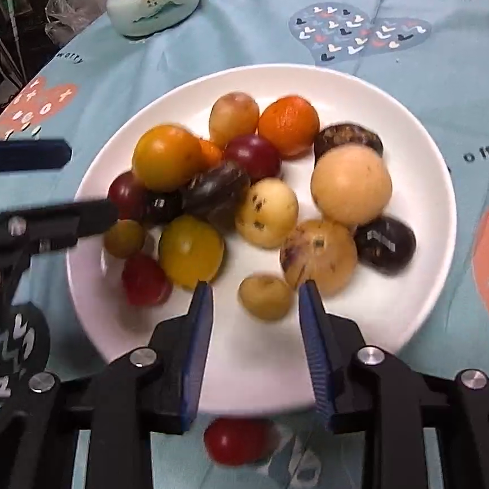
If the robot picked up the small brown fruit at (124, 237) and carried it to the red fruit at (234, 442), would that object end up farther from the camera or closer to it than where it started? Answer in JSON.
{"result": "closer"}
Which way, left or right, should the white plate at (432, 185) be dragged across the image to reach the small brown fruit at (124, 237)? Answer in JSON.
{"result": "left"}
In the photo, is the small tan fruit at (265, 298) right or left of the small brown fruit at (124, 237)? Answer in JSON.
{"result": "right"}
Is the small tan fruit at (265, 298) narrow enough to grasp if the fingers open to 2 inches? Answer in JSON.
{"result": true}
Pretend the robot grabs the red fruit at (234, 442) and brings it to the white plate at (432, 185). Does the gripper carry it left or right in the frame? Answer in JSON.
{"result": "right"}
Which vertical direction in the frame gets the white plate at (432, 185) over to the small tan fruit at (265, 298)? Answer in JSON.
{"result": "down"}
Which direction on screen, down or up, brings the red fruit at (234, 442) to the white plate at (432, 185)? Answer in JSON.
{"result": "up"}
Up or down in the image: which way must the red fruit at (234, 442) move to reach the small brown fruit at (124, 237)? Answer in JSON.
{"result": "up"}
